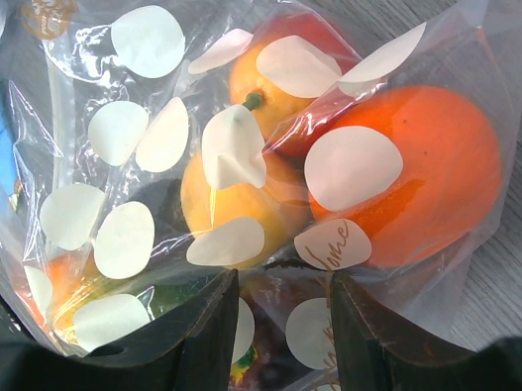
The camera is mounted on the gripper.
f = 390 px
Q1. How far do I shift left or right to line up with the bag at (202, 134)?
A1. left 2.6cm

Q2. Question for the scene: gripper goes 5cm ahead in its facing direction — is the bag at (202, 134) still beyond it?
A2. no

